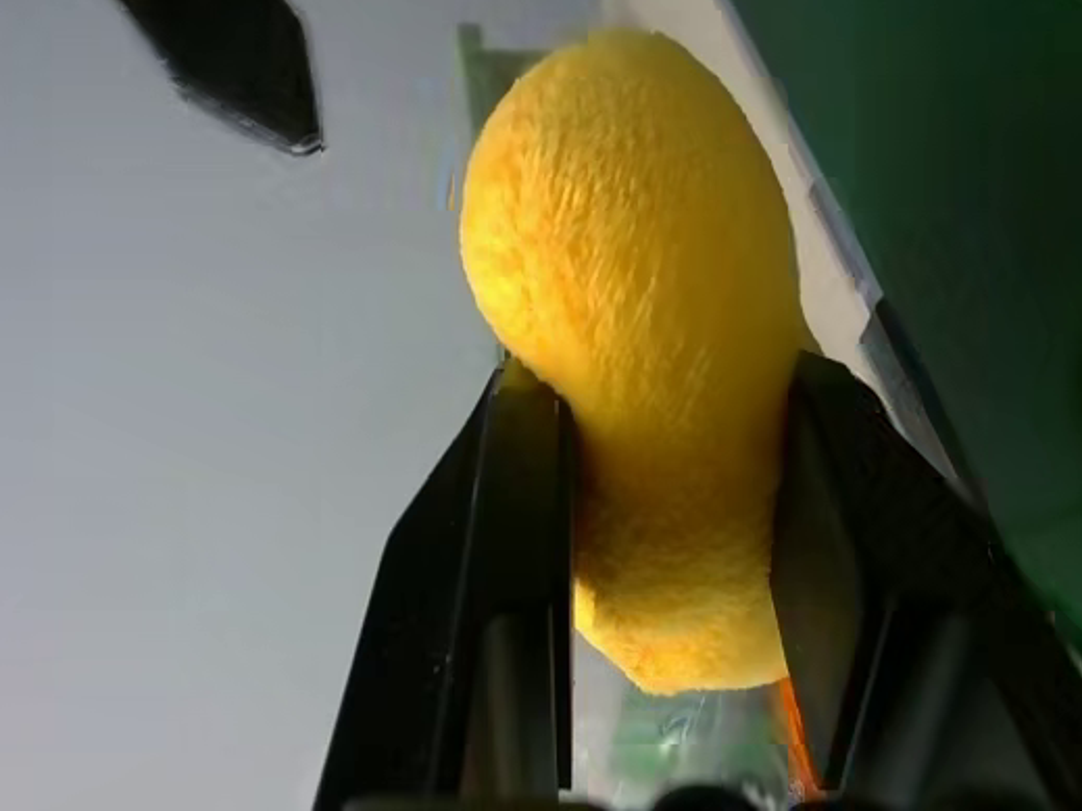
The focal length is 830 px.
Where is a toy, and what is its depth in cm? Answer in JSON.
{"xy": [641, 351], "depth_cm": 7.5}
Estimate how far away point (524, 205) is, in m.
0.078
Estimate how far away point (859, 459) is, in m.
0.072
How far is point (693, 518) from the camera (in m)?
0.082
